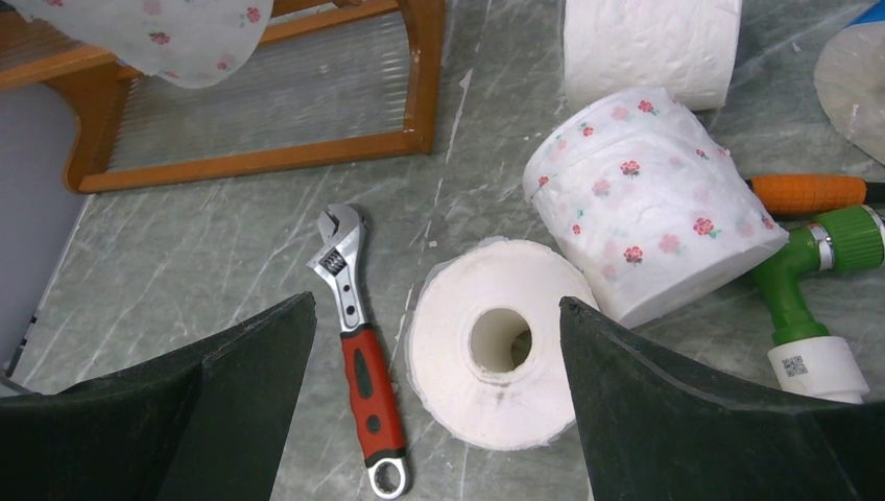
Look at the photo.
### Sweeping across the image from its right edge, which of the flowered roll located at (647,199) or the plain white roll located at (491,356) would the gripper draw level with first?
the flowered roll

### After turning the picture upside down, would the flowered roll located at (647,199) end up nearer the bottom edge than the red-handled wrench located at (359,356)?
yes

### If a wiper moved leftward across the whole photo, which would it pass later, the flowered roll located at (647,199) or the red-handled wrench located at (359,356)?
the red-handled wrench

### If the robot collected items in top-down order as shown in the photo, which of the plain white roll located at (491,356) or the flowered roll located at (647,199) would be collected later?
the plain white roll

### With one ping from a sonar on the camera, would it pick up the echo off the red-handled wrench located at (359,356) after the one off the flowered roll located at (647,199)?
yes

